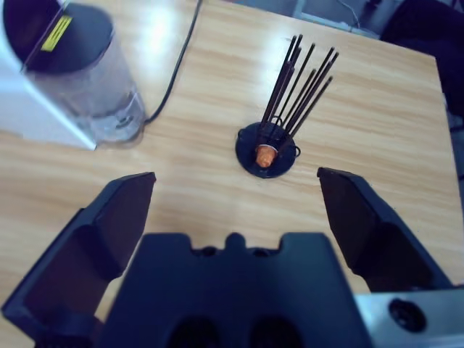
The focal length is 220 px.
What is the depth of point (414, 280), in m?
0.06
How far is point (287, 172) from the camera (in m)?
0.39
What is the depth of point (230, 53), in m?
0.45
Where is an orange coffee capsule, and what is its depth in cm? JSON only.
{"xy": [266, 152], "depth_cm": 34.4}
